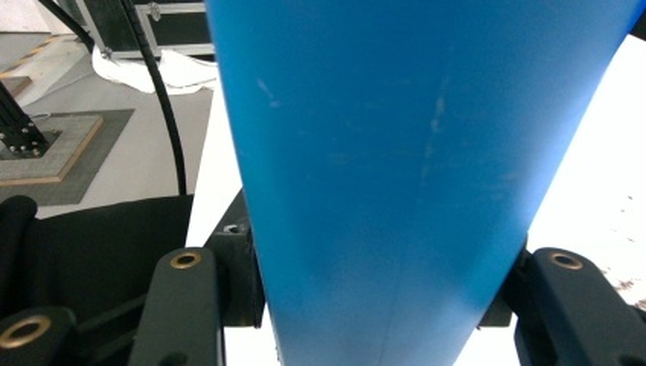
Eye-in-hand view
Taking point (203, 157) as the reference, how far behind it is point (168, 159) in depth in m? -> About 1.024m.
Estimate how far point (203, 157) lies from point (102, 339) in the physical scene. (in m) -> About 0.212m.
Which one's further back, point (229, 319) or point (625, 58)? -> Point (625, 58).
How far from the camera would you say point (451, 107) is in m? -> About 0.037m.
